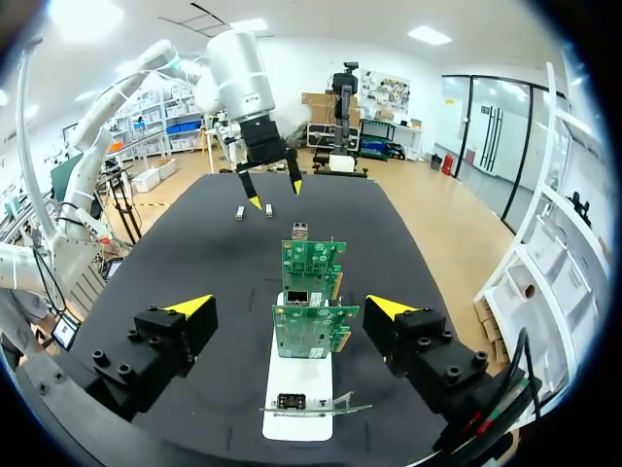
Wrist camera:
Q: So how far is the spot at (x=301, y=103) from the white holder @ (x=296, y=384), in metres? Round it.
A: My estimate is 4.40m.
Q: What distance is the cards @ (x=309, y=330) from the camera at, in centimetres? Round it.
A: Roughly 16cm.
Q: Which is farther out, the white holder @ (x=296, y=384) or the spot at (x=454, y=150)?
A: I'd go with the spot at (x=454, y=150).
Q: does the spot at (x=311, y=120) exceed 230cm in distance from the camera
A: yes
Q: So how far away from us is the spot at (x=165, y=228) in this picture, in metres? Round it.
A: The depth is 0.45m.
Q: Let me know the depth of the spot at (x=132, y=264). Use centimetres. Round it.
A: That's 34cm.
